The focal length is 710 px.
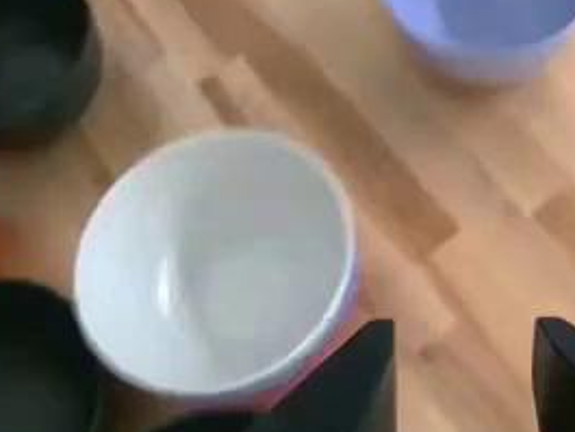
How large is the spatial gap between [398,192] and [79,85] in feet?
0.766

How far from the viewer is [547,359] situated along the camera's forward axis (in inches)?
3.60

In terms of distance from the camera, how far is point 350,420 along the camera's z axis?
0.231 ft

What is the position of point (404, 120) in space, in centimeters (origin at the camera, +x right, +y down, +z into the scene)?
(8.9, -7.1, 52.4)

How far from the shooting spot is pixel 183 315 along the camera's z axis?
0.455m

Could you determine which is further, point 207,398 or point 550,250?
point 550,250

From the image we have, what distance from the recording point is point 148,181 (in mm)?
444

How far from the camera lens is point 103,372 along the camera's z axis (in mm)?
417

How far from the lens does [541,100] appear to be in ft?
1.660

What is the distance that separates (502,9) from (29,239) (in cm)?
39.3

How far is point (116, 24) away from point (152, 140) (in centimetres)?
12.6

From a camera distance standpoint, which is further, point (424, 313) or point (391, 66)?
point (391, 66)

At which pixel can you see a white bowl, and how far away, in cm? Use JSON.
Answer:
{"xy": [215, 265], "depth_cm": 47.1}

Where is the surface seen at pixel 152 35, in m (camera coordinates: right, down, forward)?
(-0.108, -0.149, 0.613)

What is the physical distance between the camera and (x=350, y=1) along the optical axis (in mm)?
586

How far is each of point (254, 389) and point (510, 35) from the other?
33.1 centimetres

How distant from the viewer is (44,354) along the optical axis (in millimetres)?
466
